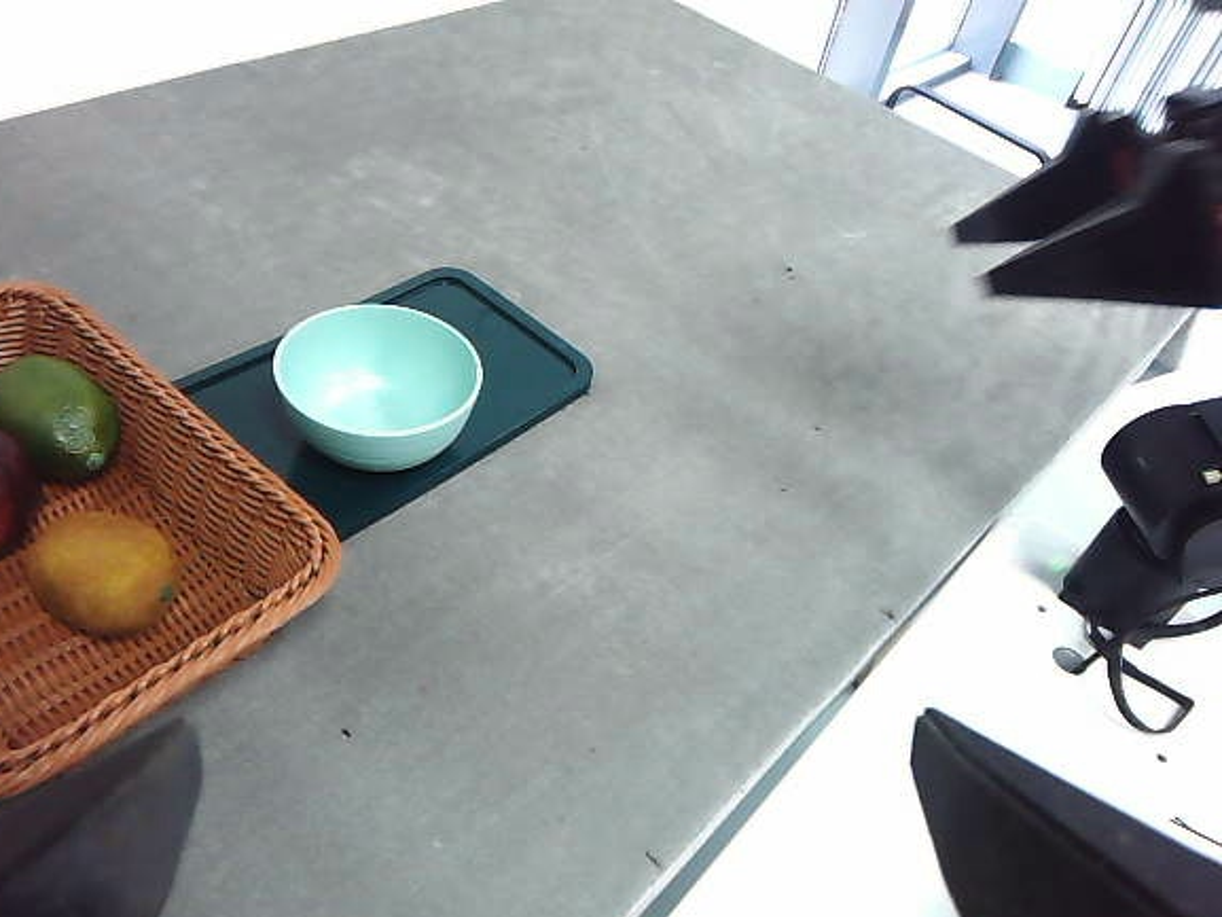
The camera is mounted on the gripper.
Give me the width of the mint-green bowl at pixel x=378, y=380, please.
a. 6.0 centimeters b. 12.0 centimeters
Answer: b
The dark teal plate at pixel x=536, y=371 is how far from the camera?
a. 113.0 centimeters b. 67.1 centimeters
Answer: b
